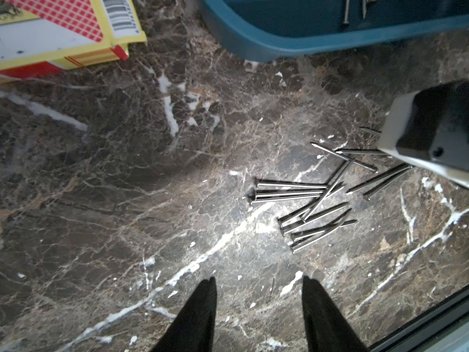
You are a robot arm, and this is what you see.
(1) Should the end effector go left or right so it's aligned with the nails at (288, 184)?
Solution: Right.
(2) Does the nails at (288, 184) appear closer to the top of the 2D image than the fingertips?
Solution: Yes.
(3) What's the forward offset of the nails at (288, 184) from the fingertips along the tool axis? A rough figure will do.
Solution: 9 cm.
